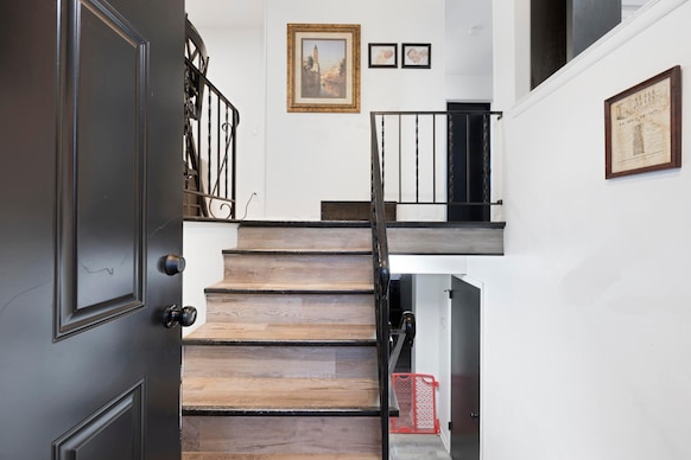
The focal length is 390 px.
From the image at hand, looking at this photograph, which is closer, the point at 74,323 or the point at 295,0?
the point at 74,323

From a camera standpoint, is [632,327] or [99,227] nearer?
[99,227]

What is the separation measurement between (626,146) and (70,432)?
1.75 meters

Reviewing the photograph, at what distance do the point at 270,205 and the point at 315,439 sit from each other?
116 inches

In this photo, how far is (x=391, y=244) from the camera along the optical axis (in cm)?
275

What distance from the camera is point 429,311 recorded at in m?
4.85

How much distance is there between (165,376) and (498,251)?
89.7 inches

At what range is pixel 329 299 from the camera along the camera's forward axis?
2.22 m

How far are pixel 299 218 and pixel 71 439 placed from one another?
3.66 meters

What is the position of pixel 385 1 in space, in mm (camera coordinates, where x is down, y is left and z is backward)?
(-2435, -427, -4118)

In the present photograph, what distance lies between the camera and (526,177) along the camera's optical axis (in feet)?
7.53

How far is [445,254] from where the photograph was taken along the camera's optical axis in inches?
107

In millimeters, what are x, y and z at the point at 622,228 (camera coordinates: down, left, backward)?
(-7, -1022, -1402)

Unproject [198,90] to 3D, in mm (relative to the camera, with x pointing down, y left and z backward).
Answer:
(-880, 922, -2485)

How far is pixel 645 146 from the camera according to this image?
1281 millimetres

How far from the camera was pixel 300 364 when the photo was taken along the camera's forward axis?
1.91 m

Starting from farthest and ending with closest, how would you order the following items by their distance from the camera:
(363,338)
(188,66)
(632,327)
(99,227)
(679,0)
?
(188,66), (363,338), (632,327), (679,0), (99,227)

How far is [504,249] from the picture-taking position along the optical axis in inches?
104

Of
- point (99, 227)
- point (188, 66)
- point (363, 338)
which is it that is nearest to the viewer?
point (99, 227)

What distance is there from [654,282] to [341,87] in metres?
3.57

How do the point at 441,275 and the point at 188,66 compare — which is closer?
the point at 188,66

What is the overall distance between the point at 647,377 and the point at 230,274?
2152mm

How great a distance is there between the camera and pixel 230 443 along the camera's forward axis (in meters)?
1.65
